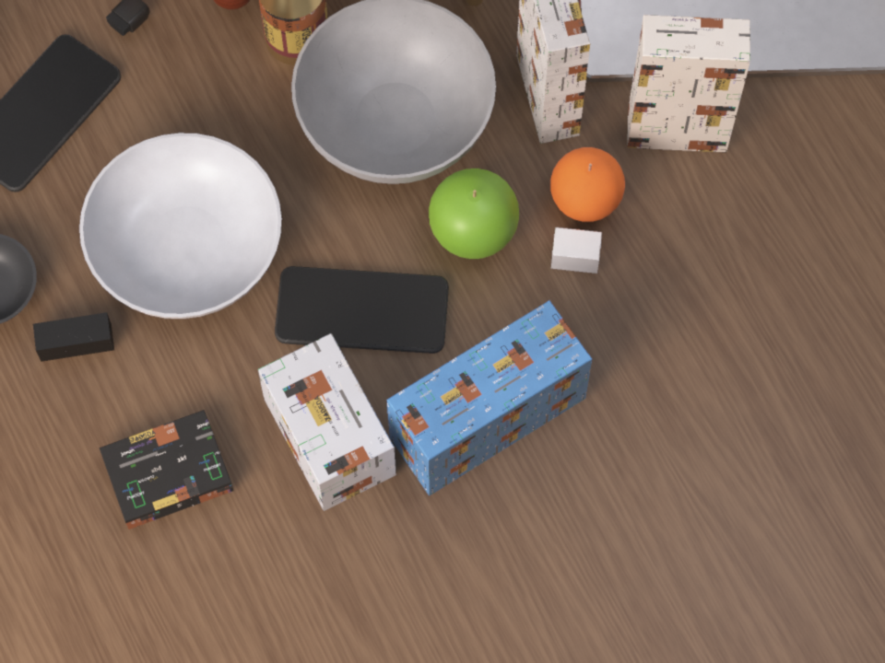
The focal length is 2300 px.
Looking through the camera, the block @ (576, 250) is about 2.0 m away.
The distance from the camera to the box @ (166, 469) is 2.0 m.
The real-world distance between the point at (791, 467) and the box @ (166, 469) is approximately 0.5 m.
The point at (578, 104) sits 2.1 m from the camera.
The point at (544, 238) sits 2.1 m from the camera.
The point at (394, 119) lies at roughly 2.1 m from the camera.
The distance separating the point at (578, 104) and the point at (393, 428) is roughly 0.3 m.
